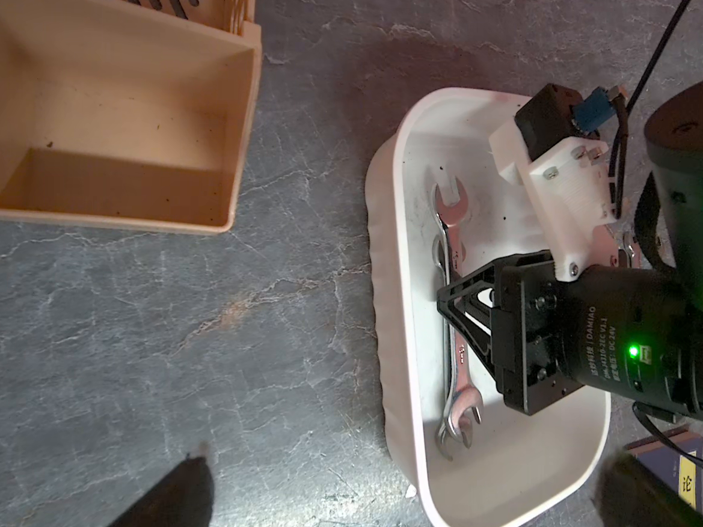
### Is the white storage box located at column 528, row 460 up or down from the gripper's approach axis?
down

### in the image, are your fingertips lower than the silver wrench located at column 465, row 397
yes

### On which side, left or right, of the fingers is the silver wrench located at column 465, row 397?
right

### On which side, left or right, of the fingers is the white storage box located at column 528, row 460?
right

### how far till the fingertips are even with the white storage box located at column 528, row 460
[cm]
13.3 cm

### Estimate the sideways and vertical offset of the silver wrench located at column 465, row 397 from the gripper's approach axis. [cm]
4.4 cm right; 14.5 cm down

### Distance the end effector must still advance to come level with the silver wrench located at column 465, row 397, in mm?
162 mm

